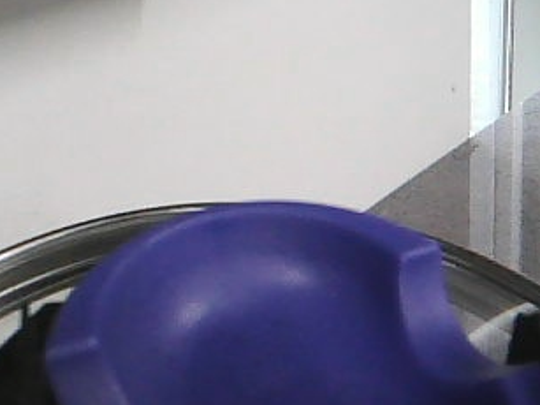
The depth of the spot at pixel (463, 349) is 4.8 in.
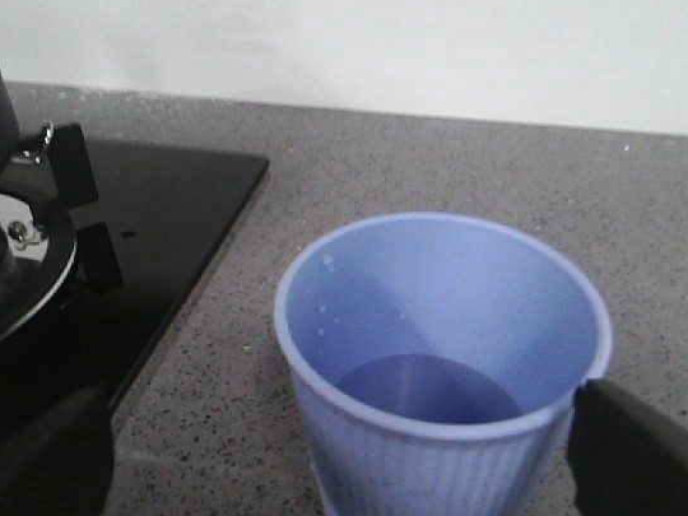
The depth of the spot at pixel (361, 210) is 15.4 in.
